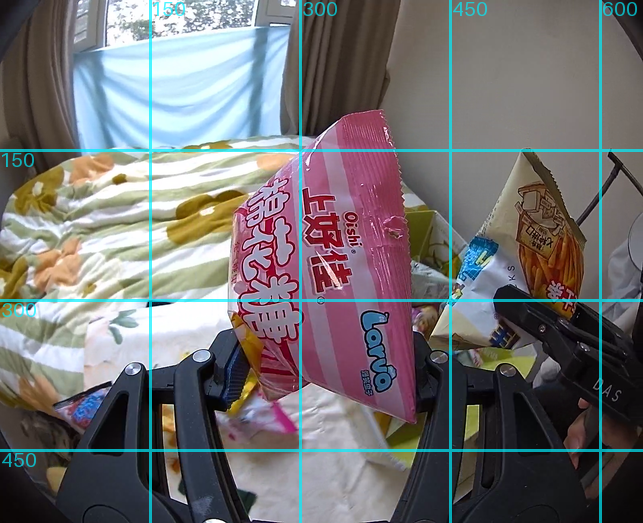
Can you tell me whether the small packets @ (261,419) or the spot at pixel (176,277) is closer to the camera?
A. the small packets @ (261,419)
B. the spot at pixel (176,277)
A

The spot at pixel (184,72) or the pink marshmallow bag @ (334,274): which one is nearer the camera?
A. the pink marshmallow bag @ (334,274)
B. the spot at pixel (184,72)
A

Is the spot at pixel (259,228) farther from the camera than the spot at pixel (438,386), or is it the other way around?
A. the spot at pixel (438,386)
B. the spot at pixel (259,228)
B

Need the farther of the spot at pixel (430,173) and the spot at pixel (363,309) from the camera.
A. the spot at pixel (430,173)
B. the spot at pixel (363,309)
A

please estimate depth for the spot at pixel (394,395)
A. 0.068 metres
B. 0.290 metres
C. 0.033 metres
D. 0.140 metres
A

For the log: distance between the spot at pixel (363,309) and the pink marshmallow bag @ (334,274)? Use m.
0.015 metres

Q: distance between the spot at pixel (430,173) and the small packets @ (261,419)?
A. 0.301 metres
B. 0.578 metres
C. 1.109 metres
C

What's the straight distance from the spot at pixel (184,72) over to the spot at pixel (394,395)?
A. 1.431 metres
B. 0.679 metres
A

